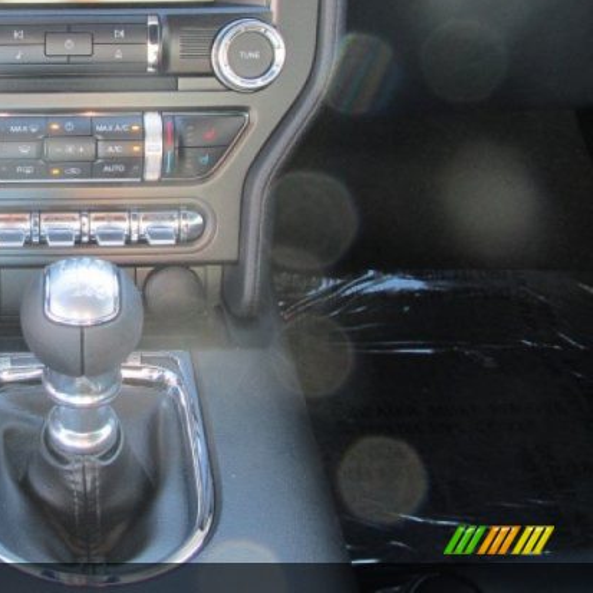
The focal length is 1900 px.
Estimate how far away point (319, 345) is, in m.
1.370
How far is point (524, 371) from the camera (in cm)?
134.5
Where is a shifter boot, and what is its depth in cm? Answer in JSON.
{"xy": [89, 498], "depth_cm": 96.6}
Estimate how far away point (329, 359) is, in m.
1.356
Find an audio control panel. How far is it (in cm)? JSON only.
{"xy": [72, 48], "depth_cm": 101.4}
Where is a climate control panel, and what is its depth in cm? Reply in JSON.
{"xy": [72, 147], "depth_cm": 102.4}
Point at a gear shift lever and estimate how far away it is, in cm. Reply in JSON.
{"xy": [82, 349], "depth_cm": 89.9}
